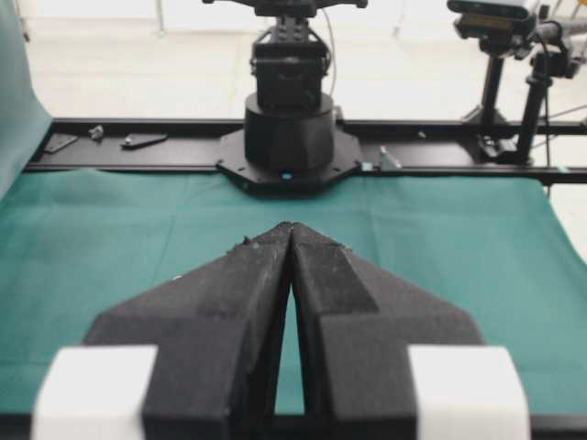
Q1. What is the depth value of the spot at pixel x=300, y=71?
[A] 49 in
[B] 96 in
[C] 13 in
[D] 25 in
A1. [D]

Q2. What is the depth value of the spot at pixel x=182, y=237?
[A] 23 in
[B] 41 in
A2. [A]

Q3. What is the depth value of the spot at pixel x=481, y=113?
[A] 34 in
[B] 13 in
[C] 21 in
[D] 55 in
A3. [A]

Q4. What is the depth value of the spot at pixel x=528, y=318?
[A] 42 in
[B] 10 in
[C] 21 in
[D] 86 in
A4. [C]

Q5. What is the depth value of the spot at pixel x=534, y=125?
[A] 68 in
[B] 32 in
[C] 7 in
[D] 15 in
A5. [B]

Q6. What is the depth value of the spot at pixel x=422, y=228?
[A] 25 in
[B] 49 in
A6. [A]

Q7. How much is the distance from the spot at pixel x=528, y=318 to the spot at pixel x=182, y=237?
[A] 22 in
[B] 36 in
[C] 13 in
A7. [C]

